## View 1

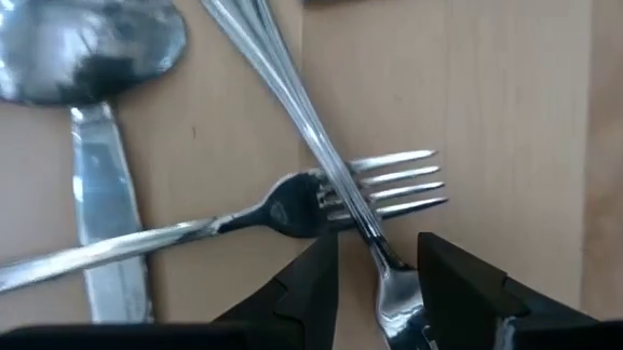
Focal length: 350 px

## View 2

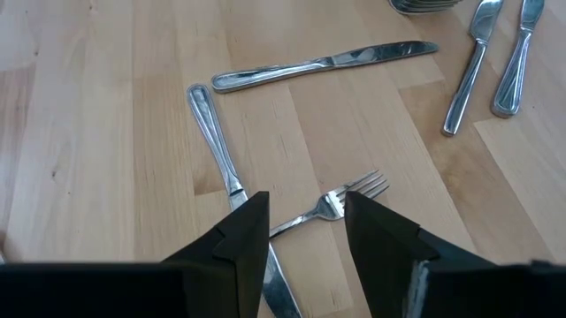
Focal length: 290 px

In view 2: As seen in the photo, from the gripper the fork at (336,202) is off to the right.
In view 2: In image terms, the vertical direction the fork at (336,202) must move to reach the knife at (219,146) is up.
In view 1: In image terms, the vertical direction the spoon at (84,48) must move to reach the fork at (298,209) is down.
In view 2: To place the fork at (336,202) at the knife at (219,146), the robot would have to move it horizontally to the left in the image.
